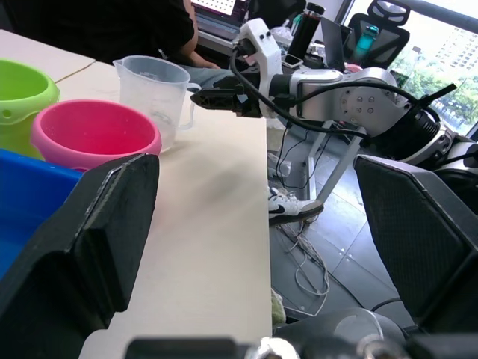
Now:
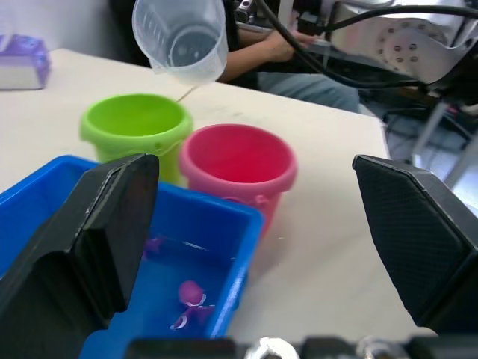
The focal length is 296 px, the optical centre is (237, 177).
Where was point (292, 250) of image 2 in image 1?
[156, 227]
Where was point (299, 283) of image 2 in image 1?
[157, 256]
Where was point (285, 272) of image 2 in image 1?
[144, 246]
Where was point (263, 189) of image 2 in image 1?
hidden
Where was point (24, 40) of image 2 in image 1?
out of view
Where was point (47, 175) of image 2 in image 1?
out of view
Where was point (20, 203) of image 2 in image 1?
out of view
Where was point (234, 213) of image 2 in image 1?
hidden
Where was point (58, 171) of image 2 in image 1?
out of view
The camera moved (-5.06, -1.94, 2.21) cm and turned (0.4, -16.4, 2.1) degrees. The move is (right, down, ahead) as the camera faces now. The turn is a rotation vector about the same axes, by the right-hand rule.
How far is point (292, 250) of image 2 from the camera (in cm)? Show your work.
In image 1: (156, 227)
Lens distortion: small
Corrected for the turn = (156, 227) rotated by (-0.4, 16.4, -2.1) degrees = (244, 229)
Shift in x = 244 - 292 = -48 px
Pixels from centre = 244 - 237 = 7 px
Depth = (focal length * move right - pixels from centre * move ahead) / shift = (296 * (-5.06) - 7 * 2.21) / (-48) = (-1497.76 - 15.47) / (-48) = -1513.23 / (-48) = 31.5 cm
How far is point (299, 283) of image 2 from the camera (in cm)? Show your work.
In image 1: (157, 256)
Lens distortion: small
Corrected for the turn = (157, 256) rotated by (-0.4, 16.4, -2.1) degrees = (246, 257)
Shift in x = 246 - 299 = -53 px
Pixels from centre = 246 - 237 = 9 px
Depth = (focal length * move right - pixels from centre * move ahead) / shift = (296 * (-5.06) - 9 * 2.21) / (-53) = (-1497.76 - 19.89) / (-53) = -1517.65 / (-53) = 28.6 cm
